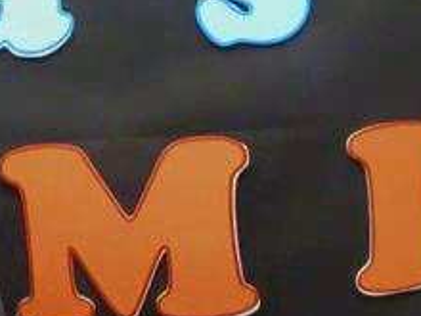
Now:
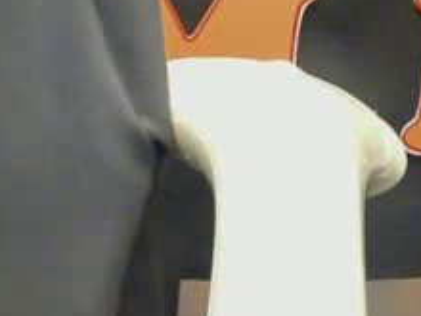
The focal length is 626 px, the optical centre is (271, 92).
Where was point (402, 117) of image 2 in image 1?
[351, 266]
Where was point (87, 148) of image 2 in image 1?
out of view
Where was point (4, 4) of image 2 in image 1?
out of view
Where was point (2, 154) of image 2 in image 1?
out of view
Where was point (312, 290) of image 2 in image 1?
out of view
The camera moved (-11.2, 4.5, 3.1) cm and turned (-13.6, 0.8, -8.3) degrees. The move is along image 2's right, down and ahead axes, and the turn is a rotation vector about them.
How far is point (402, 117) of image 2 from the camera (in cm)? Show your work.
Match in image 1: (351, 266)
Lens distortion: too large to triangulate
Depth by eye ≈ 96.0 cm
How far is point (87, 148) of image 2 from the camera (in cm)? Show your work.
Match in image 1: out of view, so can't triangulate
Depth by eye ≈ 22.3 cm
